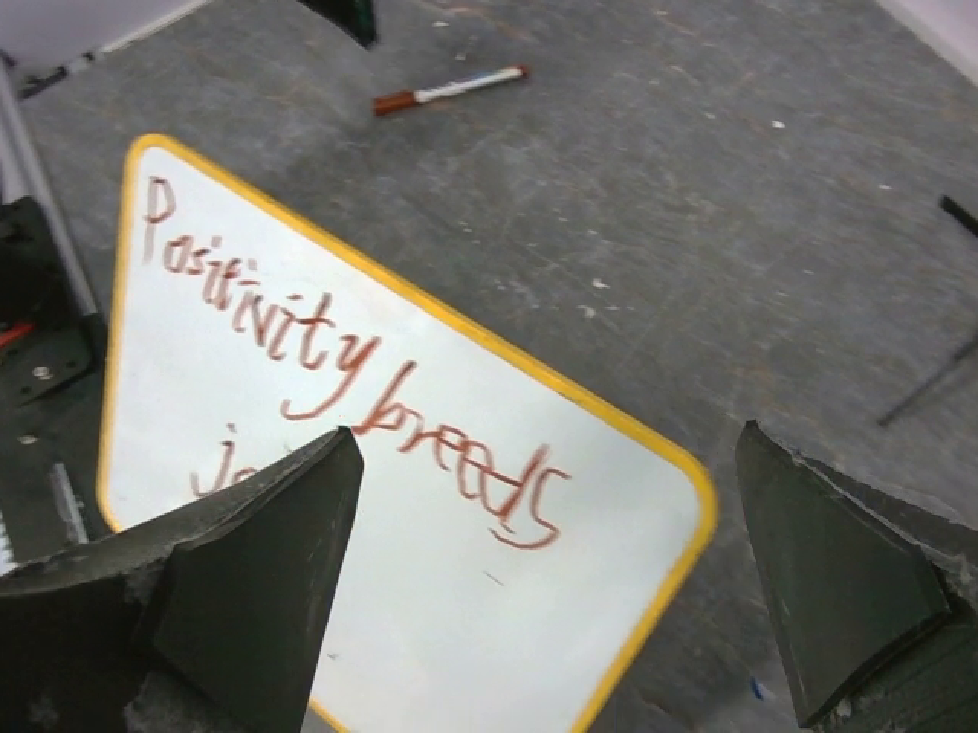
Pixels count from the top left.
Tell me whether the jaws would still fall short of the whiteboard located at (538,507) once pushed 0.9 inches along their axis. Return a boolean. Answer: True
